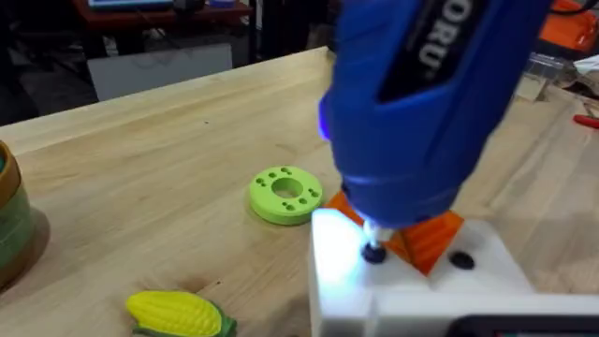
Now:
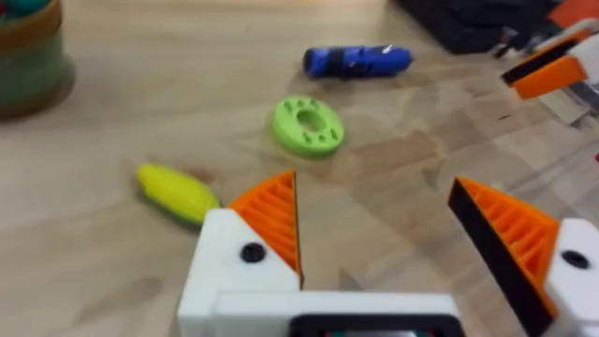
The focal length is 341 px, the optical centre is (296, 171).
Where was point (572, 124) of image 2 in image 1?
[537, 99]
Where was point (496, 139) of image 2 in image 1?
hidden
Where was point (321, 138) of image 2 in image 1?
[302, 200]
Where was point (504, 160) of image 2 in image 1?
[488, 157]
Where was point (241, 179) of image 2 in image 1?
[235, 271]
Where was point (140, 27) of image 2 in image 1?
[104, 158]
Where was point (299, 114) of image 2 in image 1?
[273, 185]
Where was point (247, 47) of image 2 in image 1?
[209, 140]
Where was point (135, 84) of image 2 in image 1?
[108, 214]
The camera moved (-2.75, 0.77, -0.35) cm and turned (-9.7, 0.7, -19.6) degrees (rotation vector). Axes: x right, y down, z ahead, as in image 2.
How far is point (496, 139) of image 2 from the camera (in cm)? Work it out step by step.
Match in image 1: hidden, so can't triangulate
Depth: about 58.2 cm
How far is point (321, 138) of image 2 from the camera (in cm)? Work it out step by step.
Match in image 1: (302, 200)
Lens distortion: small
Without the rotation = (302, 200) rotated by (9.7, -0.7, 19.6) degrees = (298, 143)
Parallax in x = 298 - 321 = -23 px
Pixels from centre = 298 - 296 = 2 px
Depth = (focal length * move right - pixels from centre * move ahead) / parallax = (341 * (-2.75) - 2 * (-0.35)) / (-23) = (-937.75 - (-0.7)) / (-23) = -937.05 / (-23) = 40.7 cm
